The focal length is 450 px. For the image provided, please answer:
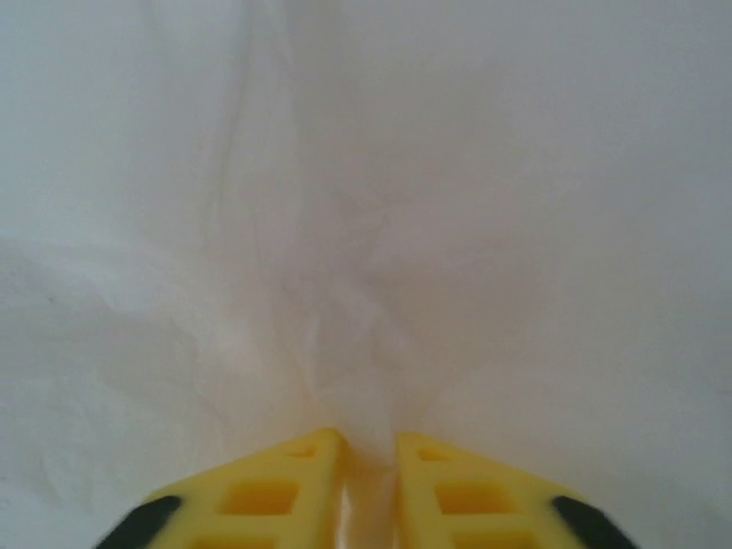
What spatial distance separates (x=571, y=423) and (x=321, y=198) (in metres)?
0.062

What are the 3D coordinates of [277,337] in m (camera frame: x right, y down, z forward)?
(-0.018, 0.012, 0.094)

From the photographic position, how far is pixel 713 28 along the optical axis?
8.1 cm

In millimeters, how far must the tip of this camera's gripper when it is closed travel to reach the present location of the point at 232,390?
31

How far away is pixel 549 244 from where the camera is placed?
0.081 metres

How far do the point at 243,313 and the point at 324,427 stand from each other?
1.10 inches

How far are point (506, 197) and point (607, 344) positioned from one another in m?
0.033

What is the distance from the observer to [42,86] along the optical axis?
8.6 cm

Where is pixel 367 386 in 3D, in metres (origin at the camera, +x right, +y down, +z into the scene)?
(0.000, 0.022, 0.093)

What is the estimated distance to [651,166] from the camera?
3.21 inches

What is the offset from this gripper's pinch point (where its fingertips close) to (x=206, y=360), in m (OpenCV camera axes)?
(-0.033, -0.018, 0.000)

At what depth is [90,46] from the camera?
0.281 ft

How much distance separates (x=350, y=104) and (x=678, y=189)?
0.062 m

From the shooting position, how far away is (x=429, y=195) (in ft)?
0.267

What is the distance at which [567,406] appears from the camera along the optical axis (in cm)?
8.1

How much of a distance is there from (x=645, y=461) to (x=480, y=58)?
3.10 inches

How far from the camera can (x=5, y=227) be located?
0.283 ft

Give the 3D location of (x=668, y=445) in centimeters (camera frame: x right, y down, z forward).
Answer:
(5.5, 3.0, 8.1)

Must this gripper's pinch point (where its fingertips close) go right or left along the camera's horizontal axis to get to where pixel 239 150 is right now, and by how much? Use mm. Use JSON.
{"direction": "left", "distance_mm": 25}

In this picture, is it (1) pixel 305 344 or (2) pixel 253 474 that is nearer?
(2) pixel 253 474

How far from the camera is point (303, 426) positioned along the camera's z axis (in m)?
0.093

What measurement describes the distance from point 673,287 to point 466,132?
47mm
